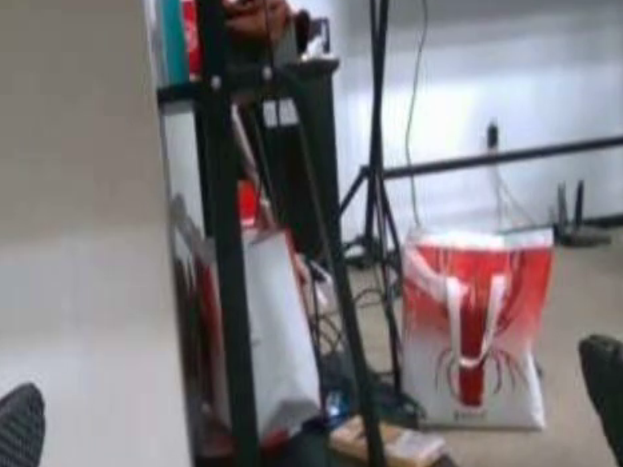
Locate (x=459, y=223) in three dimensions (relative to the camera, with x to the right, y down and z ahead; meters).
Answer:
(0.699, -0.023, 3.160)

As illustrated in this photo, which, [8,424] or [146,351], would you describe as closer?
[8,424]

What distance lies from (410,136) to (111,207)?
240.4cm

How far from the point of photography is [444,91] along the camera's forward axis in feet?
10.12

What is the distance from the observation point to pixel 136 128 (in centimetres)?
78.9

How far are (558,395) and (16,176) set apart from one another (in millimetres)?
1238

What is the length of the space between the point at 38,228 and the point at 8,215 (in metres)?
0.04

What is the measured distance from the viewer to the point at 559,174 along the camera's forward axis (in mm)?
3231

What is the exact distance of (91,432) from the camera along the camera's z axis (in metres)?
0.81

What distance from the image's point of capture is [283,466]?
110.5cm

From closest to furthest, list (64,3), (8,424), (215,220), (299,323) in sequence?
(8,424) → (64,3) → (215,220) → (299,323)

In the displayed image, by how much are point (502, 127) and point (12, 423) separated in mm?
3228

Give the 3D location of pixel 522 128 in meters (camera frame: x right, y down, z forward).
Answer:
(0.984, -0.355, 3.181)

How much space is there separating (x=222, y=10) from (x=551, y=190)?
103.70 inches

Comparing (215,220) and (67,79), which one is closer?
(67,79)

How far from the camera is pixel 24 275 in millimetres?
773

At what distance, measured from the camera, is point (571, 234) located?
3102mm

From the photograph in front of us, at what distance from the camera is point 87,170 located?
780mm

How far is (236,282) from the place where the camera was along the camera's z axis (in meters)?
0.96

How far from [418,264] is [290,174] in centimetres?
146.2

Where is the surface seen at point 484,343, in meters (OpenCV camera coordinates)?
(0.350, 0.172, 1.333)

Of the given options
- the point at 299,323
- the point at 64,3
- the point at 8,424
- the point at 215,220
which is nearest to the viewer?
the point at 8,424

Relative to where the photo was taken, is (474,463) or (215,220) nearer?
(215,220)
